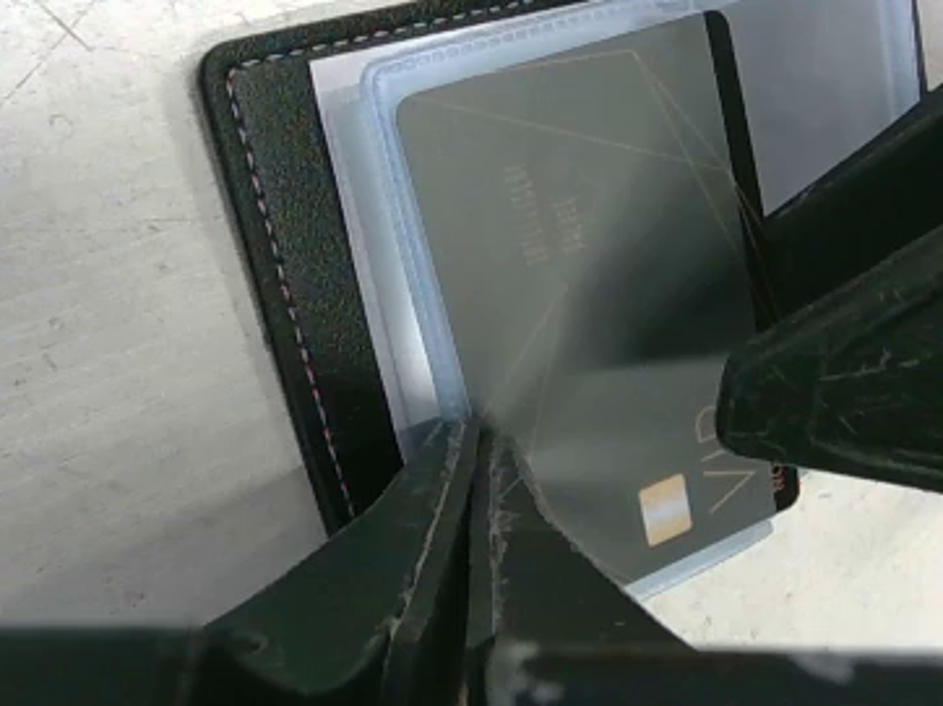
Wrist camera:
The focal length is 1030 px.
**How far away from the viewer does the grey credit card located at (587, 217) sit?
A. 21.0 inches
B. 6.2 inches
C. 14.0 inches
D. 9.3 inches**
B.

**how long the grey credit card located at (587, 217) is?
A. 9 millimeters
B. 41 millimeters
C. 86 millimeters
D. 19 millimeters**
C.

